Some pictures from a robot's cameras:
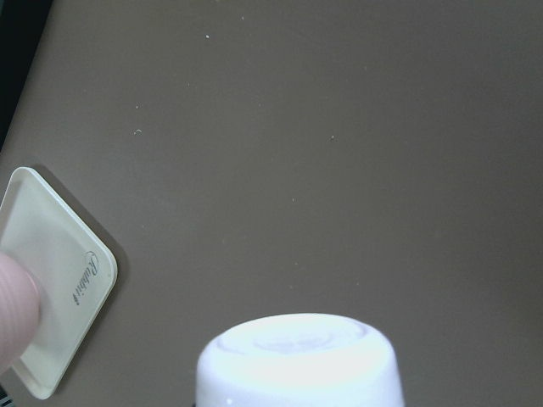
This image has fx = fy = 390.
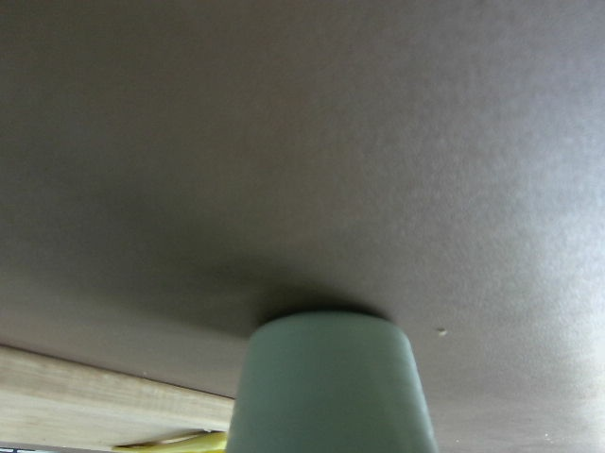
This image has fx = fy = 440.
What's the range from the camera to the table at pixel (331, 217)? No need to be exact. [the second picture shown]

About 9 cm.

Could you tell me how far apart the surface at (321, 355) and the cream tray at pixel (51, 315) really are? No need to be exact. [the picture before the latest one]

About 54 cm.

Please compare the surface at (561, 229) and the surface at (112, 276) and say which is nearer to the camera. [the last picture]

The surface at (561, 229).

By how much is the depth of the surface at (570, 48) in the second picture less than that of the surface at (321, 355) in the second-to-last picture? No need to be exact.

9 cm.

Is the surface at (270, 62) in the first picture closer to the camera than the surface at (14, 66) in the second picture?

No.

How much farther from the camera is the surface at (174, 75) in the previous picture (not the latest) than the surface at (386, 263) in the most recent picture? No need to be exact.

30 cm.

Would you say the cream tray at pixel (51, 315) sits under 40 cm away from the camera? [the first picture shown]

No.

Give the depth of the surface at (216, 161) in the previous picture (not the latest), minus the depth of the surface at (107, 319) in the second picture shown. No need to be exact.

26 cm.

